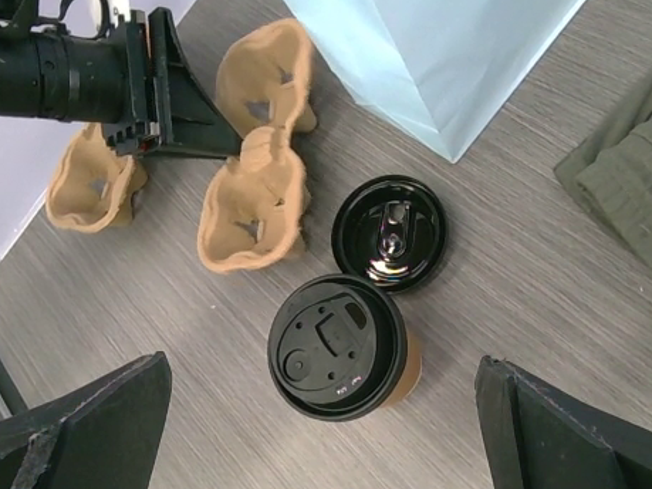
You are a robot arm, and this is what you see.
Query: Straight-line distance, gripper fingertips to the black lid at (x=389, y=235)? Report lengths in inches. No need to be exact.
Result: 11
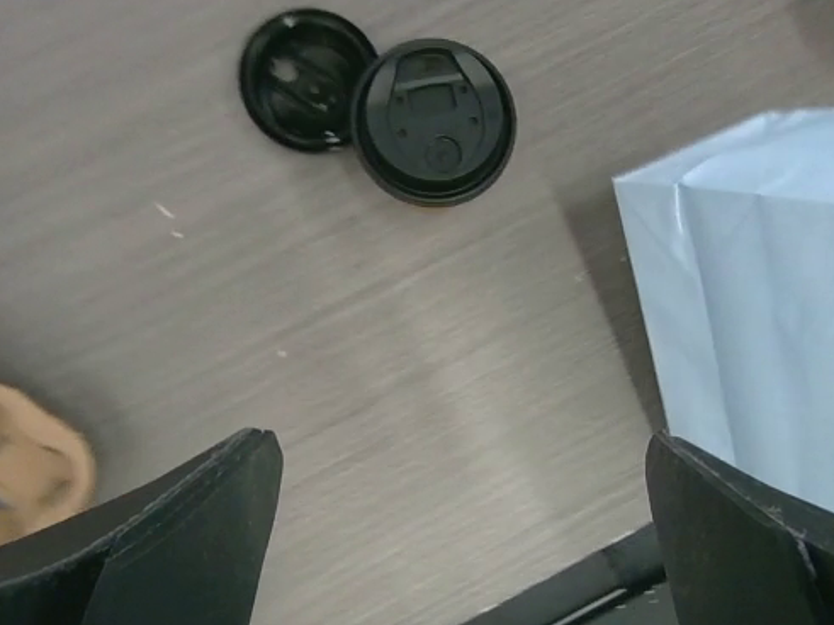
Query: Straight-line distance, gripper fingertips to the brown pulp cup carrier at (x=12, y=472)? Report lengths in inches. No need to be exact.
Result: 16
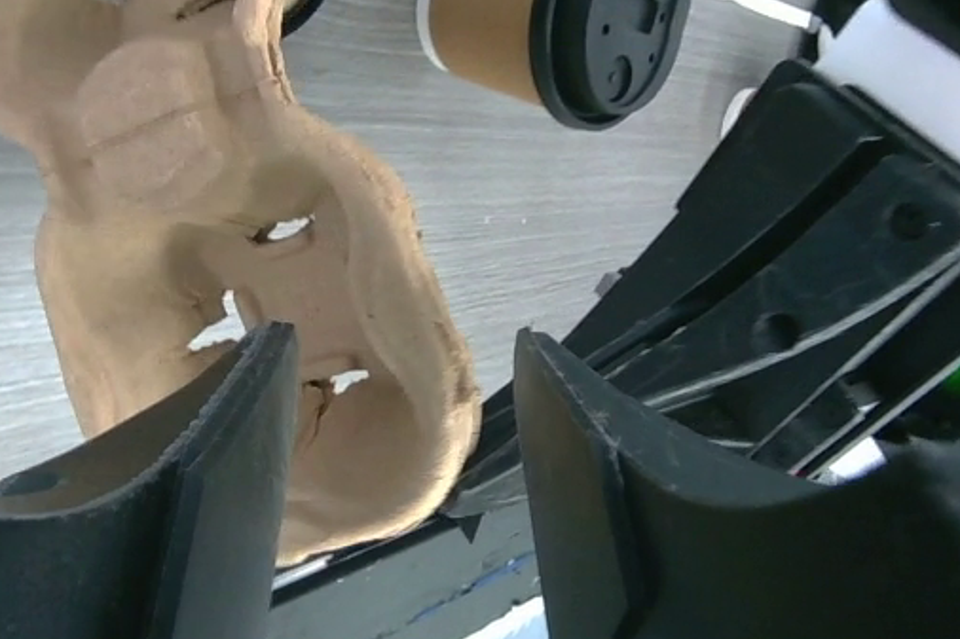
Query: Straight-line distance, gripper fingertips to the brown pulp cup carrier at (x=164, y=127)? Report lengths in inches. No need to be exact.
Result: 3
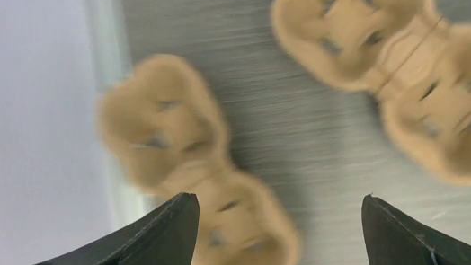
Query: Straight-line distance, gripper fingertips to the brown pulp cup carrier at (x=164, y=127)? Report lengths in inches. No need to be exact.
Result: 9
